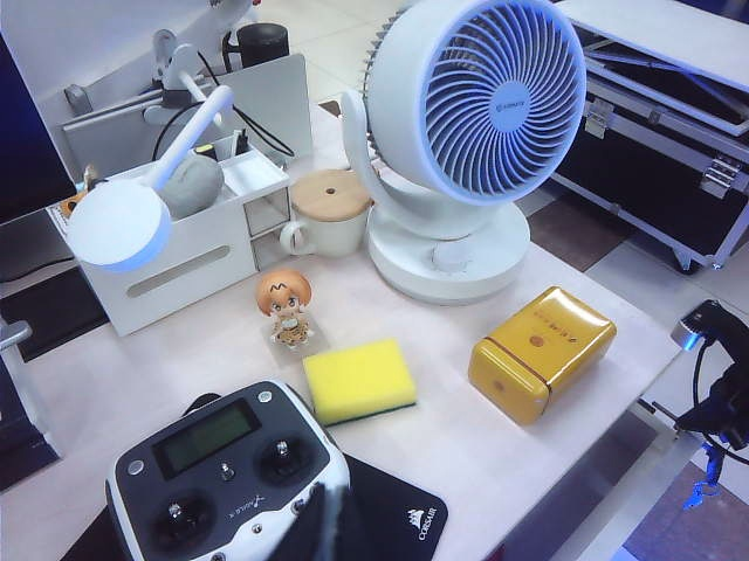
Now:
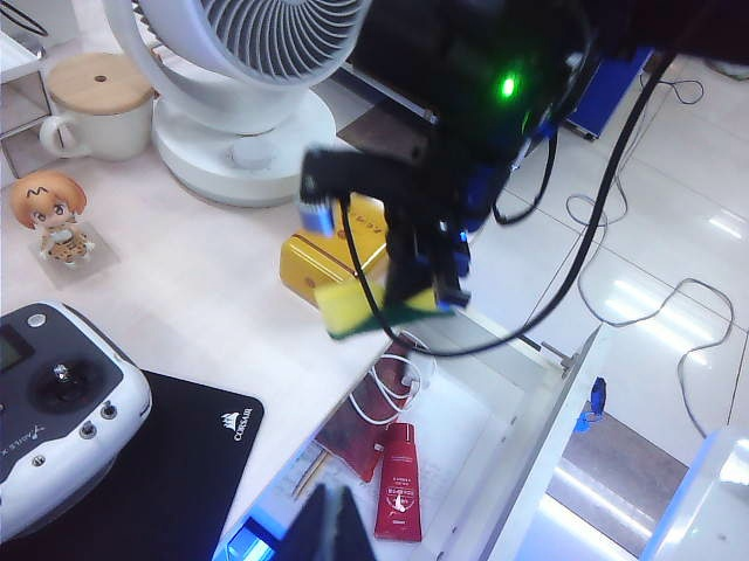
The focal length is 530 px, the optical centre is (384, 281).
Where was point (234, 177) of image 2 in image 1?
[433, 277]
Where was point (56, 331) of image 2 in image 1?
[279, 408]
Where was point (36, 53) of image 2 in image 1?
[282, 168]
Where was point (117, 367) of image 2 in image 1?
[326, 450]
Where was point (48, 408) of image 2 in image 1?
[268, 480]
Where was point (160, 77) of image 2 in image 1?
[379, 190]
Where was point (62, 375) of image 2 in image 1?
[283, 452]
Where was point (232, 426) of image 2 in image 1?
[417, 523]
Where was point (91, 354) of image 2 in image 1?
[306, 434]
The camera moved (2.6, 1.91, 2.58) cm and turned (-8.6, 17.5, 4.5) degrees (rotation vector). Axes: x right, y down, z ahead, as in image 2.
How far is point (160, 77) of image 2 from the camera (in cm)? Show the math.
In image 1: (379, 190)
Lens distortion: small
Without the rotation = (379, 190) rotated by (8.6, -17.5, -4.5) degrees = (196, 105)
Parallax in x = 196 - 160 = 36 px
Pixels from centre = 196 - 384 = -188 px
Depth = (focal length * move right - pixels from centre * move ahead) / parallax = (530 * 2.6 - (-188) * 2.58) / 36 = (1378 - (-485.04)) / 36 = 1863.04 / 36 = 51.8 cm
